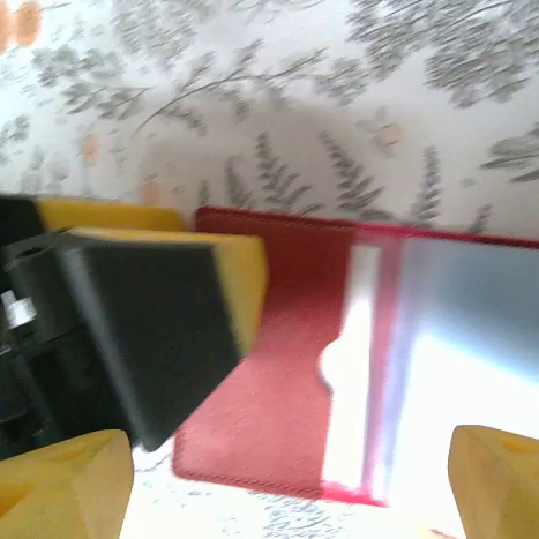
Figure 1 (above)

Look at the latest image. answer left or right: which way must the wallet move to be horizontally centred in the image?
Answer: Left.
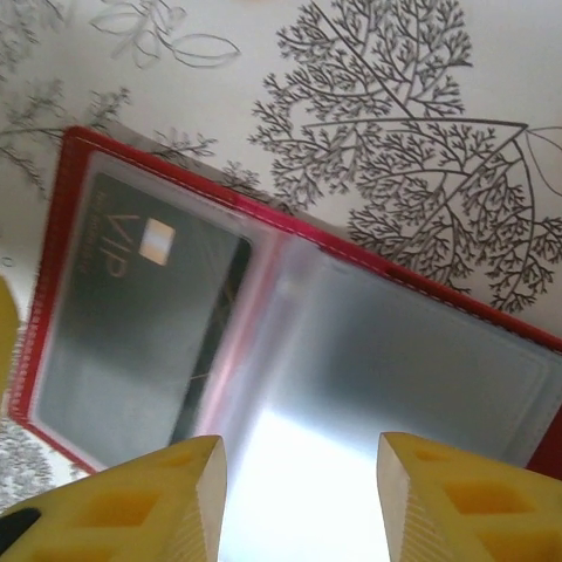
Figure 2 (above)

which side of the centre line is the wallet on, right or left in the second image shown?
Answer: Left.
